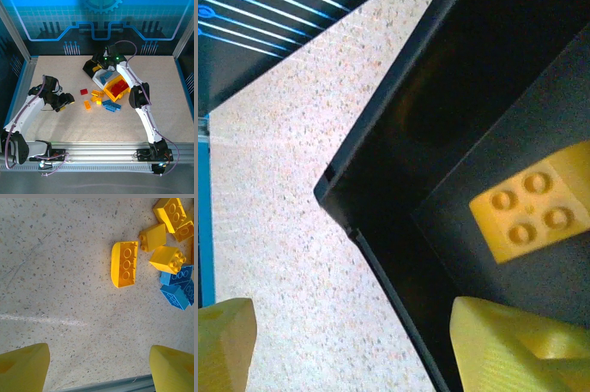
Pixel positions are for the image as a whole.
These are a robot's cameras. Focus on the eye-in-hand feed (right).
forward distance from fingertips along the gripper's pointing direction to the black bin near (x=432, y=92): 6.8 centimeters
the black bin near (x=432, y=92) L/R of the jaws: right
